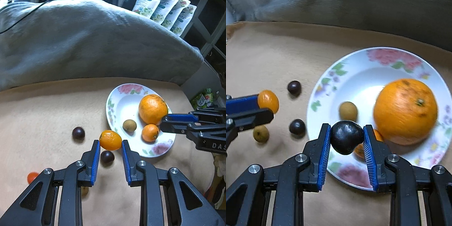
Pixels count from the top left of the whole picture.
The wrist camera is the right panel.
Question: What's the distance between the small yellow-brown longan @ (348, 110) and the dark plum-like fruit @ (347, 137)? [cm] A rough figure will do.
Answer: 8 centimeters

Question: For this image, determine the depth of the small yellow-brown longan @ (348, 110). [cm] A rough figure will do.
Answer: 19 centimeters

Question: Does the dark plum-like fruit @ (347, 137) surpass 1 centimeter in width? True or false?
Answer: true

